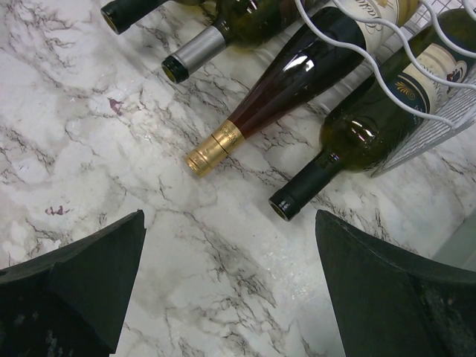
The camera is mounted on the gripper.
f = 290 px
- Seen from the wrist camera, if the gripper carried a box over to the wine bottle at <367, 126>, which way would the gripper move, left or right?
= right
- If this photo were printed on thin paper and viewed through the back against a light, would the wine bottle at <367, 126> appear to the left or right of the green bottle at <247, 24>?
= left
